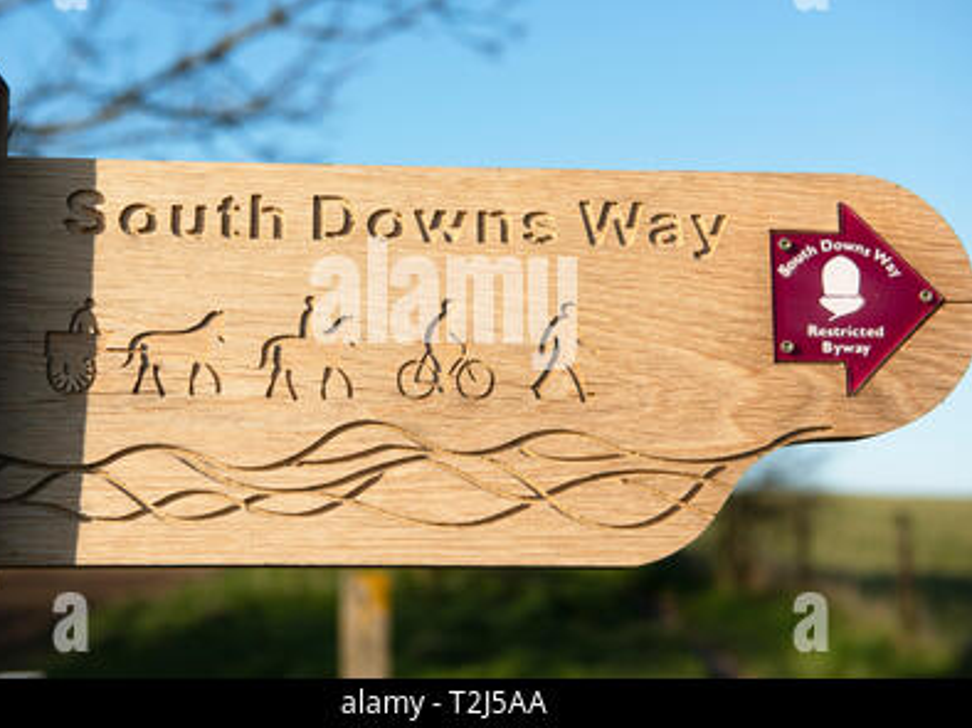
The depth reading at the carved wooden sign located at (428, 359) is 665 mm.
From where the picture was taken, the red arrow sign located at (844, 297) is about 687 mm away.
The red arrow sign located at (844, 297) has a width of 86 mm.
